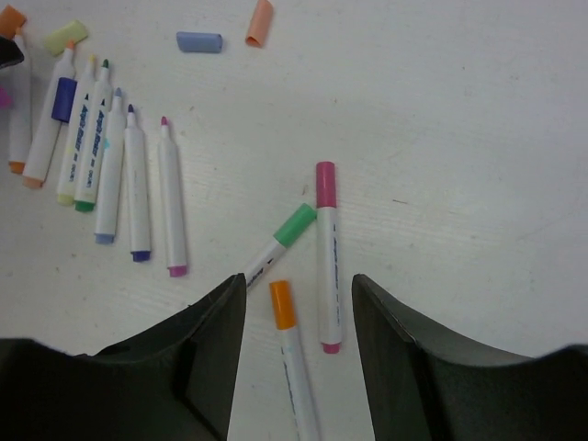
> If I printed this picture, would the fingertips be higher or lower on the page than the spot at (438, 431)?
Higher.
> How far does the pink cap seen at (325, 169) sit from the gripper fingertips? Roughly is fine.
About 105 millimetres.
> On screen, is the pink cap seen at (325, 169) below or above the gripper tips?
Above.
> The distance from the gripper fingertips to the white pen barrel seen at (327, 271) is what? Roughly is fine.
About 88 millimetres.
